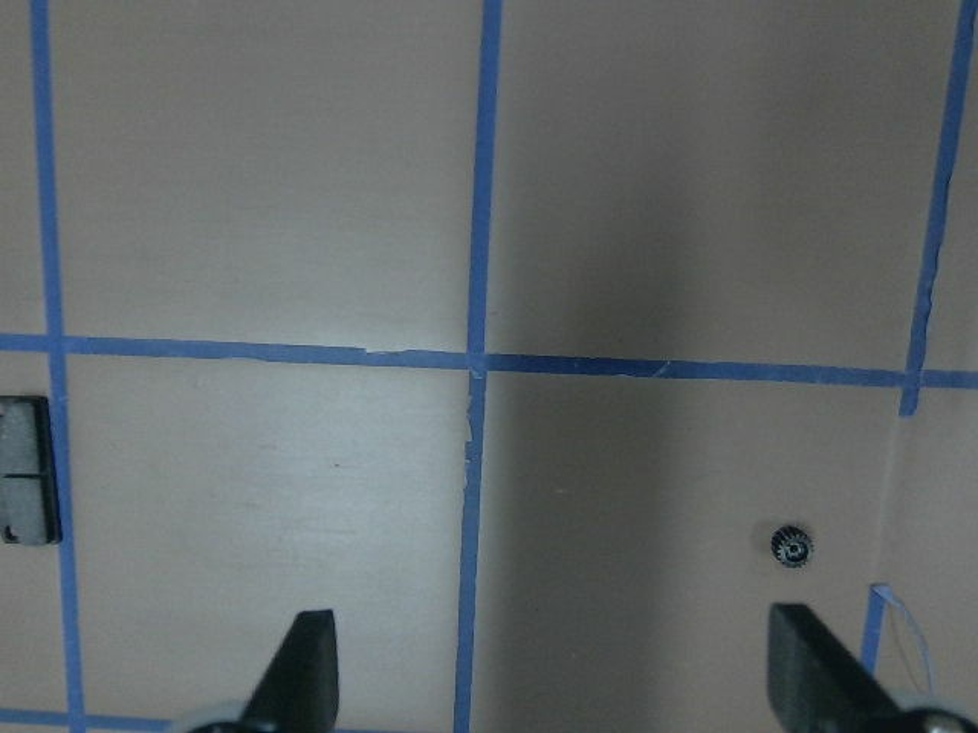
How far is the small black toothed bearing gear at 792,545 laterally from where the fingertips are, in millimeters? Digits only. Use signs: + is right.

153

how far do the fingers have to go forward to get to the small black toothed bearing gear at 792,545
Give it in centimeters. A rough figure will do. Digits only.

22

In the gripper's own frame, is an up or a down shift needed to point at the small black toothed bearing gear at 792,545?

down

